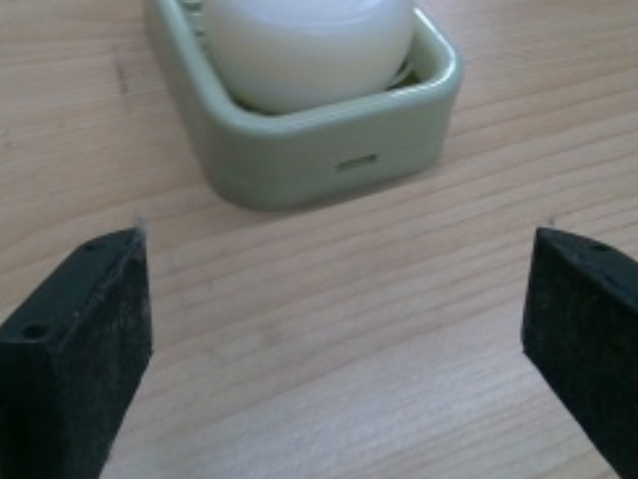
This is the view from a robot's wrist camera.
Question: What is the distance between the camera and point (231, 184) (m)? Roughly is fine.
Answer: About 0.17 m from the camera.

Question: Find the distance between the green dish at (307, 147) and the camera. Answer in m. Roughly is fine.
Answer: Roughly 0.16 m.

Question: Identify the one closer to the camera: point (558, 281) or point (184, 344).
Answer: Point (558, 281), it seems.

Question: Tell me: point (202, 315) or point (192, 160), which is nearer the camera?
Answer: Point (202, 315), by the look of it.

